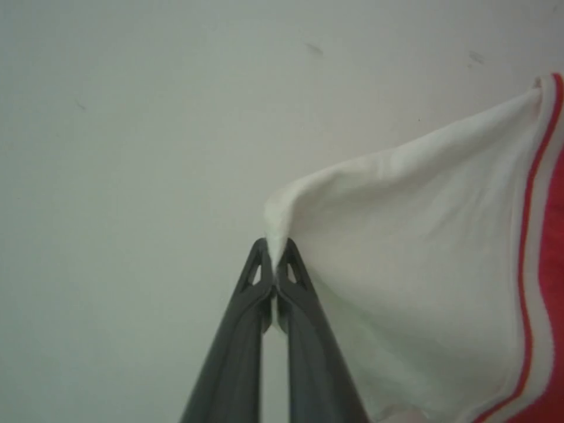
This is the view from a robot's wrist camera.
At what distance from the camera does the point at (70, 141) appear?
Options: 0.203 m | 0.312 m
0.203 m
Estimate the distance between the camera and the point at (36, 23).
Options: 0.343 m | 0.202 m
0.202 m
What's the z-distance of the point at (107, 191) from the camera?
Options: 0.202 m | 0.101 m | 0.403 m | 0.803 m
0.202 m
